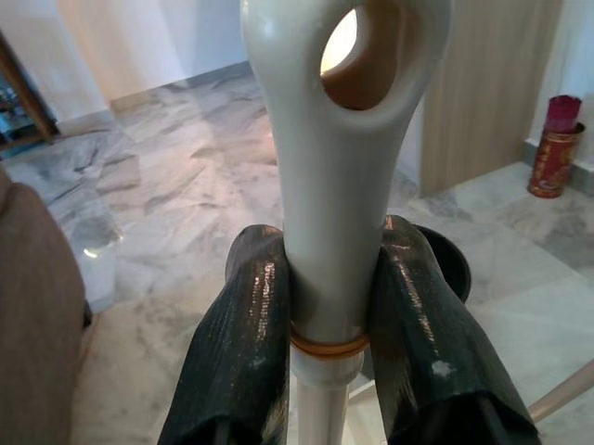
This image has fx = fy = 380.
Guess how far the spot at pixel (67, 301) is from the lens. In cm, please. Round it. Don't use digits. -> ninety-one centimetres
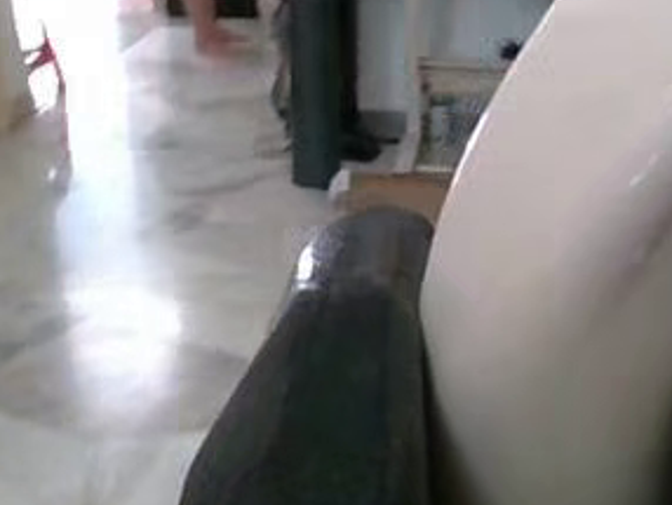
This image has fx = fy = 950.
Guess how far the spot at pixel (496, 400) is from the lens. In cm, please. Round it. Don't use digits. -> six centimetres
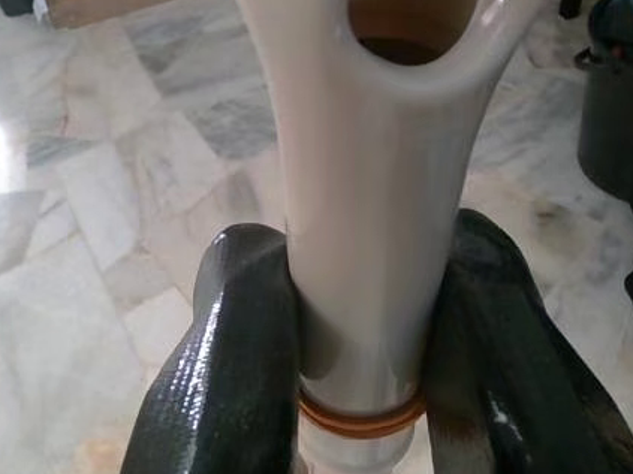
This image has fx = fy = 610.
Guess how far the spot at pixel (341, 208) is from the lens. In cm, please. Round it. Don't use digits. -> seven centimetres
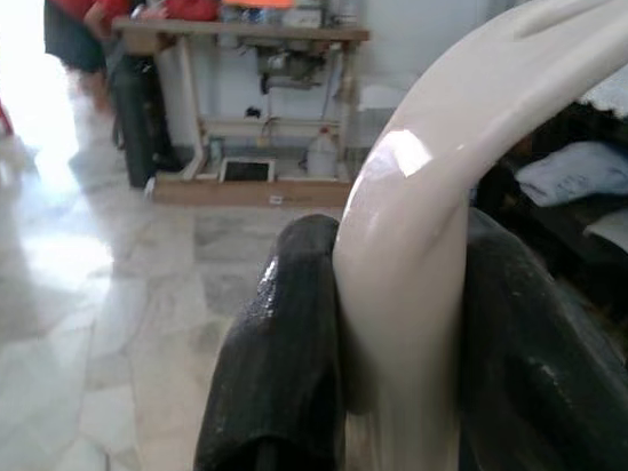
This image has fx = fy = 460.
Guess how far the dustpan handle at pixel (421, 255) is from the lens. In cm, please. Round it. Don't use digits. -> six centimetres
